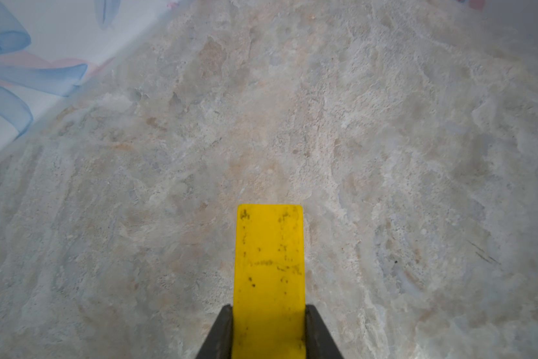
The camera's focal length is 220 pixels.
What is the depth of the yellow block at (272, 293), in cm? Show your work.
Actual size ≈ 2.9 cm
Endpoints: (233, 293), (304, 293)
Size in the image = 304 − 233 = 71 px
Depth = focal length × actual size / size in the image = 220 × 2.9 / 71 = 9.0 cm
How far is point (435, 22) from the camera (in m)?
0.274
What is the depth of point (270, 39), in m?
0.284
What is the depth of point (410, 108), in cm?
24.2
